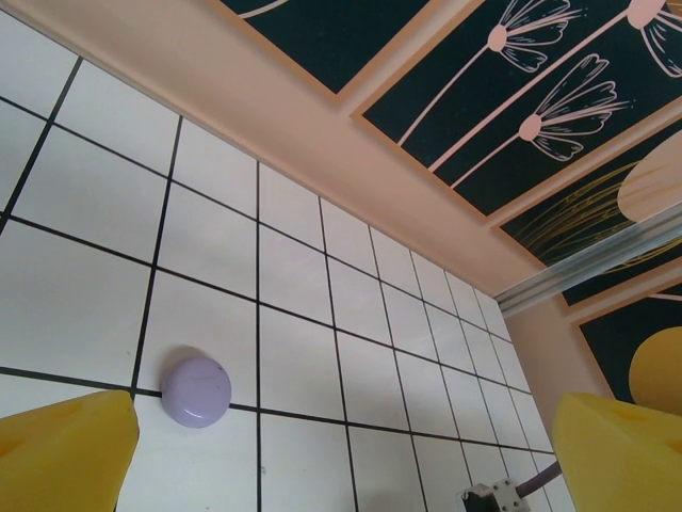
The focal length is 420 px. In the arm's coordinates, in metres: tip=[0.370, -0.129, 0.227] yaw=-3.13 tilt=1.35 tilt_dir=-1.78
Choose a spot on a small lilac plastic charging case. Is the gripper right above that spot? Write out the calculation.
Small lilac plastic charging case: pixel (195, 388)
Where the gripper would land: below the picture
Offset right in the picture ≈ 0.050 m
Offset up in the picture ≈ 0.099 m
Picture right, in the arm's axes = (cos(yaw), sin(yaw)) = (cos(-3.13), sin(-3.13)) = (-1.000, -0.012)
Picture up, in the arm's axes = (-sin(yaw), cos(yaw)) = (0.012, -1.000)
Move = offset right × picture right + offset up × picture up = 0.050 × (-1.000, -0.012) + 0.099 × (0.012, -1.000) = (-0.049, -0.100) m
New position = tip + move = (0.370, -0.129) + (-0.049, -0.100) = (0.321, -0.229) m
Length of the move = √((-0.049)² + (-0.100)²) = 0.111 m
Lined up (within 0.02 m)? 0.111 ≥ 0.02, so no
